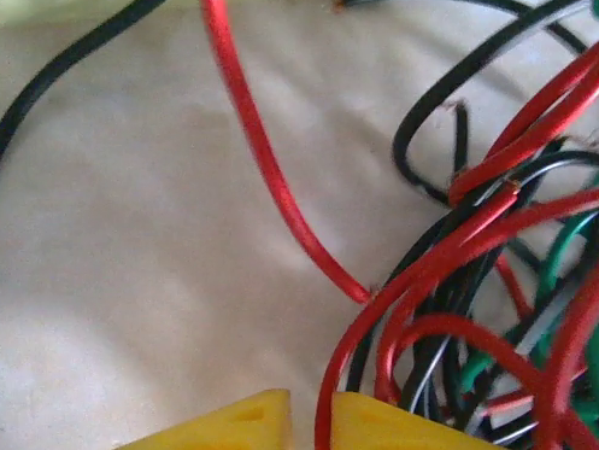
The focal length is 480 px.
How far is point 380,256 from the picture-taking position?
0.373 ft

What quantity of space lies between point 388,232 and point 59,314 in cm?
7.5

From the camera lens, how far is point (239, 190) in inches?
4.22

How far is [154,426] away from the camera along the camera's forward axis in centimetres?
9.8

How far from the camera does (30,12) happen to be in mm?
93

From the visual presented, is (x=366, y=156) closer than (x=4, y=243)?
No

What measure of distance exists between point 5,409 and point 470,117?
125mm

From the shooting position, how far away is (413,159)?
0.12 metres

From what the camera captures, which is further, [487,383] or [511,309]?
[511,309]

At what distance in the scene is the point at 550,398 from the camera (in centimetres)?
6.5

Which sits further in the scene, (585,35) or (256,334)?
(585,35)

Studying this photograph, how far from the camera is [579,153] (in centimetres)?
10.8

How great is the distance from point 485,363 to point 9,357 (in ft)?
0.32

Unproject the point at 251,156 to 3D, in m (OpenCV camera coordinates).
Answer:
(-0.011, -0.016, 0.109)

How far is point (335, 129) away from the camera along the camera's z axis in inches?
4.50

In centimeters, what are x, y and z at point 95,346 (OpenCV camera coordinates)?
(-4.2, 2.5, 9.7)

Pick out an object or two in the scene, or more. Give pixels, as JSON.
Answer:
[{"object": "red cable", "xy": [279, 190]}]
